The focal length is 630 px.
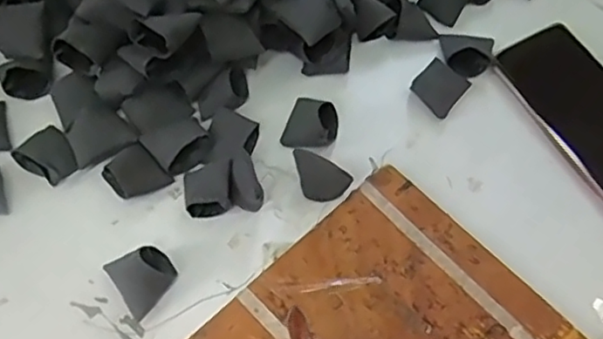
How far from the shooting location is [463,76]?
486 mm

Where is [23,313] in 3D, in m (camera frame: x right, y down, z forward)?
(-0.176, 0.092, 0.410)

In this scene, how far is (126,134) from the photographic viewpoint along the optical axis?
1.465 ft

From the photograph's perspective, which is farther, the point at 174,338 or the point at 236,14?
the point at 236,14

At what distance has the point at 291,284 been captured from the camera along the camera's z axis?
40.0 cm

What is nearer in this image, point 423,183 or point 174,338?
point 174,338

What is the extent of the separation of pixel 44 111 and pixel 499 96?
0.340 metres

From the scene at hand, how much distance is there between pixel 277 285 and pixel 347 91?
0.163 m

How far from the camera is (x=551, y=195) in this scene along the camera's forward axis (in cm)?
44.6

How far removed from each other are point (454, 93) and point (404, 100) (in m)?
0.038

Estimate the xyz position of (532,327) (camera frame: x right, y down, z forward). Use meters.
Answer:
(0.145, 0.099, 0.386)

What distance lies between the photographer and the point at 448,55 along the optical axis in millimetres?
483

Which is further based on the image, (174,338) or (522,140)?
(522,140)

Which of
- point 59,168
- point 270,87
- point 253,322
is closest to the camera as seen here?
point 253,322

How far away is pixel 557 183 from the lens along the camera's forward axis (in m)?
0.446

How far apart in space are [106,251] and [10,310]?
68mm

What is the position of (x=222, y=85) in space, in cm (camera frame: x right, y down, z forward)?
(-5.6, -6.1, 46.2)

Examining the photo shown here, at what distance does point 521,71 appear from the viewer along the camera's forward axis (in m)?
0.541

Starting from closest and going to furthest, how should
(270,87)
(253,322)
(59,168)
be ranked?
(253,322) → (59,168) → (270,87)

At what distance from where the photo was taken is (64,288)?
0.416 meters

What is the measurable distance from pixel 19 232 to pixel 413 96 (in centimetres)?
29.3

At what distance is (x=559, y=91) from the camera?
1.714ft

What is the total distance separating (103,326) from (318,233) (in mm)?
147
